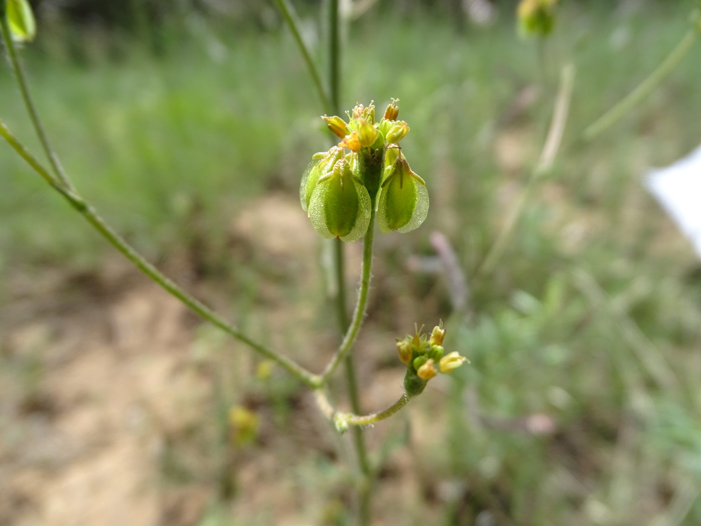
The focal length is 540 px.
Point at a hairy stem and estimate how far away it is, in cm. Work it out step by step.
Location: (359, 303)
Opposite edges: (324, 383), (373, 199)
Size in pixels = √((373 − 324)² + (383 − 199)²) = 190 px
Actual size ≈ 1.5 cm
Distance from the camera = focal length × actual size / size in pixels = 540 × 1.5 / 190 = 4.3 cm
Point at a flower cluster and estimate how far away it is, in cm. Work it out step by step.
Location: (364, 177)
Opposite edges: (345, 240), (393, 99)
Size in pixels = √((393 − 345)² + (240 − 99)²) = 149 px
Actual size ≈ 1.1 cm
Distance from the camera = focal length × actual size / size in pixels = 540 × 1.1 / 149 = 4.0 cm
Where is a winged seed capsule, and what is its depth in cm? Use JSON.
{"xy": [340, 204], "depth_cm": 3.9}
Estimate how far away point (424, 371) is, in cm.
4.0
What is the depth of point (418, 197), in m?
0.040
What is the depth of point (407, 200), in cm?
4.0
